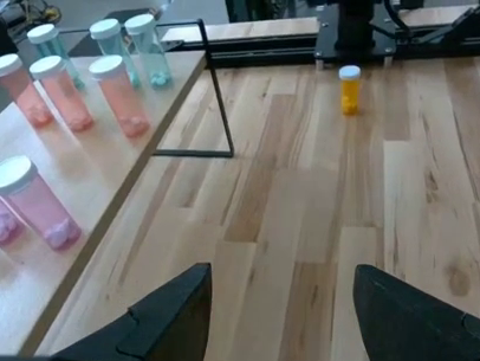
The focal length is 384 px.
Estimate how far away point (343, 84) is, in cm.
50.7
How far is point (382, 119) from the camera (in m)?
0.51
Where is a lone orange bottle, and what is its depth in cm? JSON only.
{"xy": [348, 88], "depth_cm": 50.7}
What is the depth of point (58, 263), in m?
0.24
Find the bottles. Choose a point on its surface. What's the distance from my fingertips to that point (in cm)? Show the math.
Where the fingertips would meet: pixel (291, 283), depth ≈ 11.0 cm
Bottles: pixel (30, 201), depth ≈ 21.8 cm
Ahead = object depth - fingertip depth = 21.8 - 11.0 = 10.8 cm
Right of the fingertips ≈ -13.9 cm
Down from the fingertips ≈ -2.7 cm
Total distance = sqrt(ahead^2 + right^2 + down^2) = sqrt(10.8^2 + (-13.9)^2 + (-2.7)^2) = 17.8 cm
